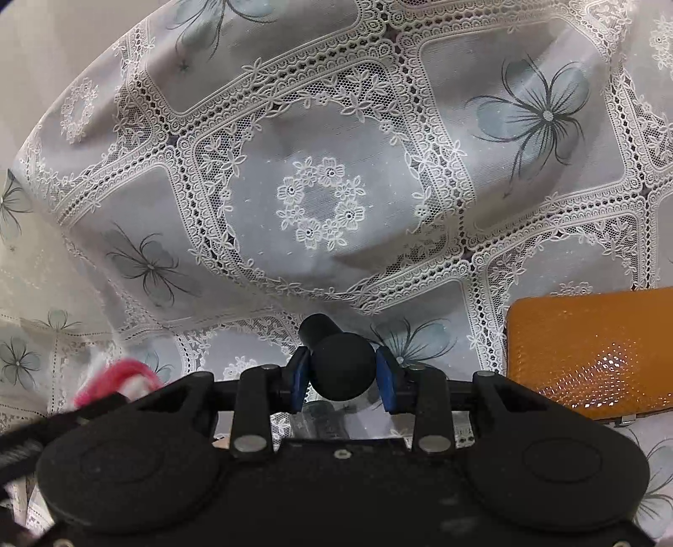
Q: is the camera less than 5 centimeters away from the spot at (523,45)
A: no
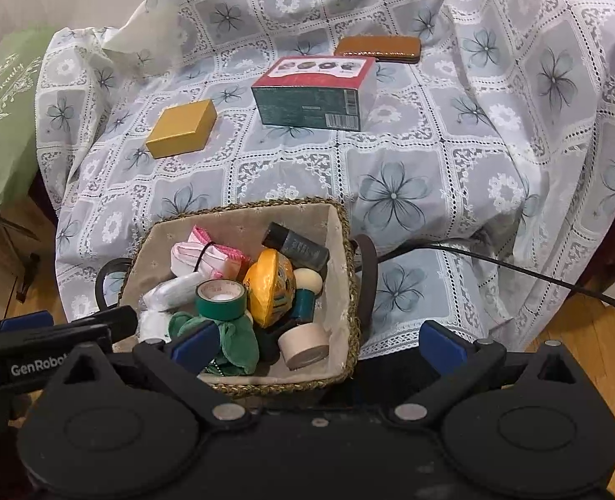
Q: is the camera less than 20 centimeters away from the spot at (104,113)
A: no
